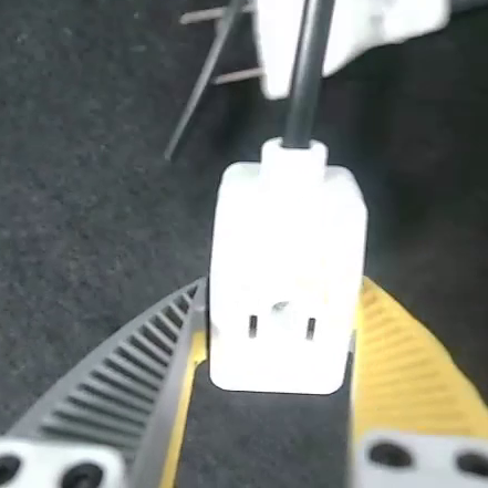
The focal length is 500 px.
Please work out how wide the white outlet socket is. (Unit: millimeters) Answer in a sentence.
The width across the white outlet socket works out to 31 mm.
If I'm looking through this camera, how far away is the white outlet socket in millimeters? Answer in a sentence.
The depth of the white outlet socket is 97 mm.
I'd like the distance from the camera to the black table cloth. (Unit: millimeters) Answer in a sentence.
Measured from the camera, the black table cloth is 116 mm away.
